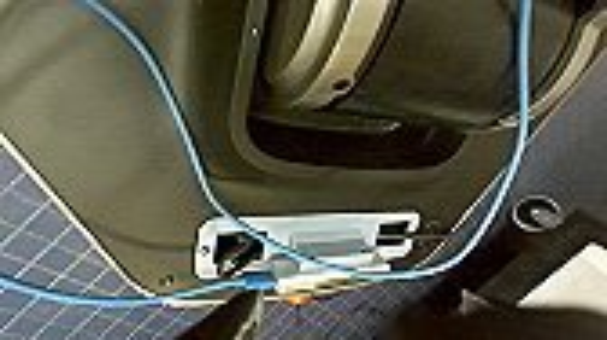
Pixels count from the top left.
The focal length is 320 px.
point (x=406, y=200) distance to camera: 0.31 m
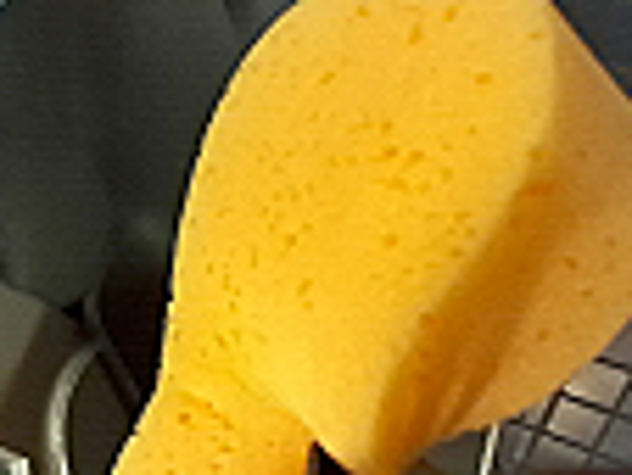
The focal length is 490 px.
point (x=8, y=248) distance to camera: 0.37 m
